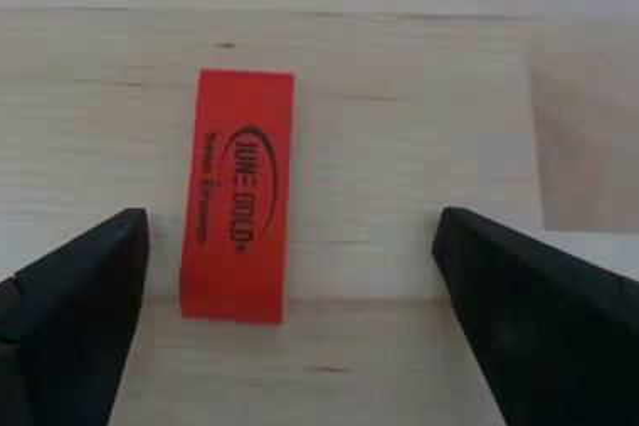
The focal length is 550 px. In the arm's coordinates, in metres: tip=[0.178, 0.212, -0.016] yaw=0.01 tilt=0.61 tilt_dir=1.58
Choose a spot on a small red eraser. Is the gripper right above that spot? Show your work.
Small red eraser: pixel (239, 194)
Going straight down, the gripper lands at: (290, 240)
Offset right in the image ≈ -0.010 m
Offset up in the image ≈ 0.008 m
Image right, in the arm's axes = (cos(yaw), sin(yaw)) = (cos(0.01), sin(0.01)) = (1.000, 0.010)
Image up, in the arm's axes = (-sin(yaw), cos(yaw)) = (-0.010, 1.000)
Move = offset right · image right + offset up · image up = -0.010 · (1.000, 0.010) + 0.008 · (-0.010, 1.000) = (-0.010, 0.008) m
Target = tip + move = (0.178, 0.212) + (-0.010, 0.008) = (0.168, 0.220) m
Length of the move = √((-0.010)² + 0.008²) = 0.013 m
Lined up (within 0.02 m)? 0.013 < 0.02, so yes
